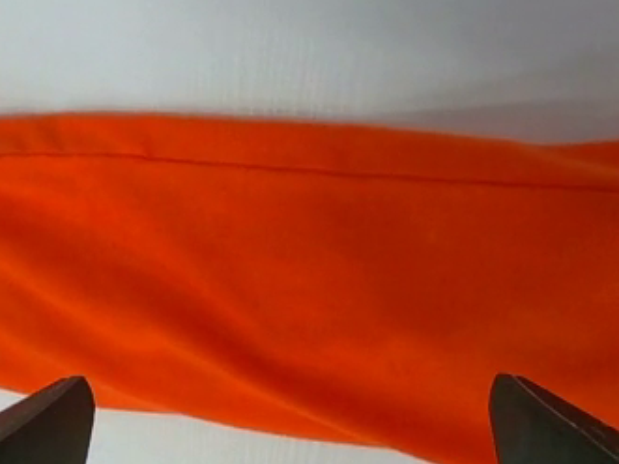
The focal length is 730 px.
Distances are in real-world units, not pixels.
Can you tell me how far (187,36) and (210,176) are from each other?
4.9 cm

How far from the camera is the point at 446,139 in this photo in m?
0.22

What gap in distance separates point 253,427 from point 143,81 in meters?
0.13

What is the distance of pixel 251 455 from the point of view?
0.968 feet

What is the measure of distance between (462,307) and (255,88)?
0.10 m

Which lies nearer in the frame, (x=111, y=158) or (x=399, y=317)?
(x=399, y=317)

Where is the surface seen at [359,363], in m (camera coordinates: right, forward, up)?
(0.016, 0.237, -0.043)

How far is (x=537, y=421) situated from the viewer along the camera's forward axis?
119 millimetres

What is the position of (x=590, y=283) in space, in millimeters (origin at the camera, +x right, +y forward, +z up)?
(78, 204, -15)

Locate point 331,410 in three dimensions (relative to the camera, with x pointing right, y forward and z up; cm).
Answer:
(0.8, 24.3, -6.1)

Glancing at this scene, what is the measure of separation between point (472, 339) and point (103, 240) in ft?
0.47

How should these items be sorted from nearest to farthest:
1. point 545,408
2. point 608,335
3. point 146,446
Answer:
point 545,408 < point 608,335 < point 146,446

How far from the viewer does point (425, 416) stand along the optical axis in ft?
0.76

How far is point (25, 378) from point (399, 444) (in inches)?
6.57

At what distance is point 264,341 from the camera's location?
0.823ft

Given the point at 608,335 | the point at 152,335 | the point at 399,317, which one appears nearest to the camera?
the point at 608,335

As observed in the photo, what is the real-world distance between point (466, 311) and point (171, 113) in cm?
12.8

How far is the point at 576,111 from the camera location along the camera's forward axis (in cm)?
21.5

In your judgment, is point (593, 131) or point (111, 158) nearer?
point (593, 131)

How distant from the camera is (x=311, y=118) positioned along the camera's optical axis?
0.25m

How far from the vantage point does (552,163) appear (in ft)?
0.68

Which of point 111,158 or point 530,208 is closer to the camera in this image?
point 530,208

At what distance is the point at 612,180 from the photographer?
20.0 centimetres
